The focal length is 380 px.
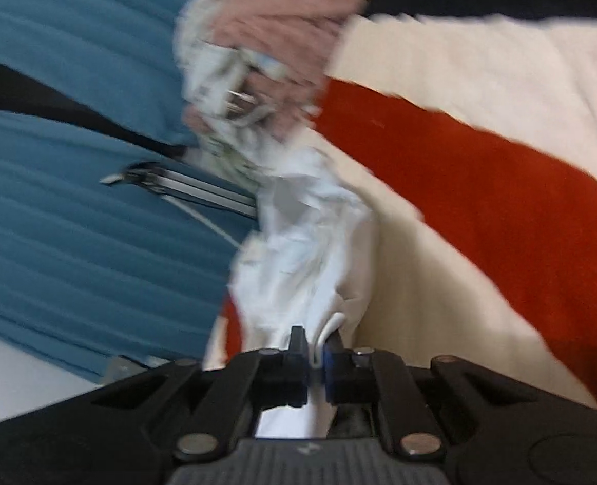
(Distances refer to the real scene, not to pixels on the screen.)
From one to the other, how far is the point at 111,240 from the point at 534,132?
5.825 feet

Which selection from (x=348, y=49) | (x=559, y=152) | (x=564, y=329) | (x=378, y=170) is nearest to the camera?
(x=564, y=329)

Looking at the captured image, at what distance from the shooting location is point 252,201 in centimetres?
147.2

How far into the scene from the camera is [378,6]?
50.3cm

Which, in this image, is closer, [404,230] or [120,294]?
[404,230]

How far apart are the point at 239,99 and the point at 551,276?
1.09m

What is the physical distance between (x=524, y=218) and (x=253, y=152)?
1.13 metres

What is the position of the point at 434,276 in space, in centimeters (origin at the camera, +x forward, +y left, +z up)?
(25.1, -9.3, -2.3)

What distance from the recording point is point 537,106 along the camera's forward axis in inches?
8.44

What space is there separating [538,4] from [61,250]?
196.4 cm

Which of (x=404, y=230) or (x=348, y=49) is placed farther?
(x=348, y=49)

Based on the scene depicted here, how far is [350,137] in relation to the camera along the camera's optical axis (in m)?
0.46

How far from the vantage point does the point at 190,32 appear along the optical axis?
1.17 m

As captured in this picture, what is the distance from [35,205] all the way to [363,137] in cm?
173.1

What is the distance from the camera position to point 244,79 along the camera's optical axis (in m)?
1.11

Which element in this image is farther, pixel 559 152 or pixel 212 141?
pixel 212 141

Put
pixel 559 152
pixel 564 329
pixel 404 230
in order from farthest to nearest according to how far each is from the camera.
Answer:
1. pixel 404 230
2. pixel 559 152
3. pixel 564 329

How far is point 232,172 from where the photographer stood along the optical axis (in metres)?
1.47

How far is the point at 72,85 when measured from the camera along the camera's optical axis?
1.36 meters

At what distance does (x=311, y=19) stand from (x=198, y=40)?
1.417ft

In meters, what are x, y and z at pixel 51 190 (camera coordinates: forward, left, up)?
(1.511, 1.165, 0.244)

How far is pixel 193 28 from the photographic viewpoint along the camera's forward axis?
1141mm

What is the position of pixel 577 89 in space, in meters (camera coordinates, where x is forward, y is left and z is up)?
(0.182, -0.179, 0.100)
